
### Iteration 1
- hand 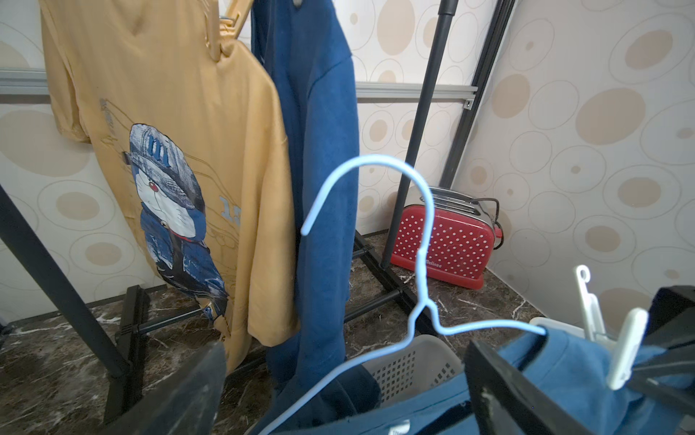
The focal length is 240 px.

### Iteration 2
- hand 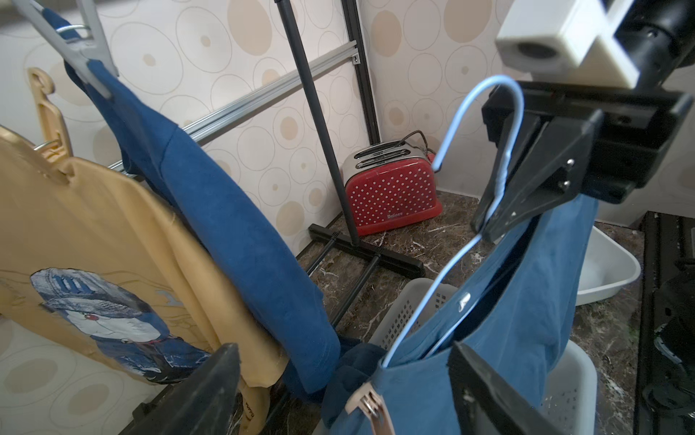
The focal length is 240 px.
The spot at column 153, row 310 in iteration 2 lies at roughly 29.7 centimetres from the camera.
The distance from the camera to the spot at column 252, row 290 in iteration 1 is 23.9 centimetres.
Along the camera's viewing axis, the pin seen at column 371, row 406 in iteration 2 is 17.2 centimetres out.
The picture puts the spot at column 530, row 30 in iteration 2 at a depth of 10.8 centimetres.
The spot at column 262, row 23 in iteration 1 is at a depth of 19.4 centimetres.
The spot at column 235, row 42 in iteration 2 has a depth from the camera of 53.1 centimetres.
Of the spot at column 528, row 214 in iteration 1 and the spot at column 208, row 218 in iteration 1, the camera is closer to the spot at column 208, row 218 in iteration 1.
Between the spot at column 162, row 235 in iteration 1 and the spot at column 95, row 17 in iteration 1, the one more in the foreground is the spot at column 95, row 17 in iteration 1.
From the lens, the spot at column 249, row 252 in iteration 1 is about 23.8 centimetres away.
